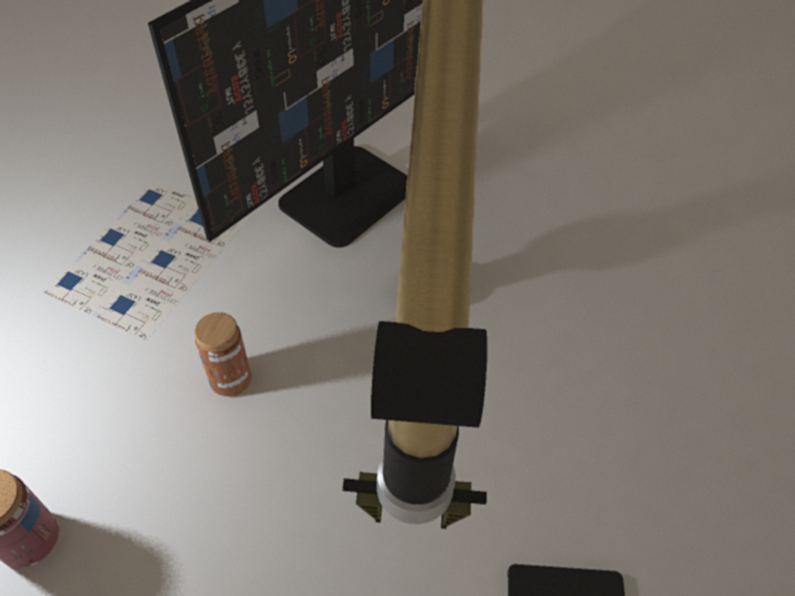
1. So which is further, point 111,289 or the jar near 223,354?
point 111,289
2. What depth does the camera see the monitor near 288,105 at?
about 1.13 m
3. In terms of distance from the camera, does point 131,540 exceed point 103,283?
no
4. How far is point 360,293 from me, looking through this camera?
about 1.28 m
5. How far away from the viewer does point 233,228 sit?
about 1.36 m
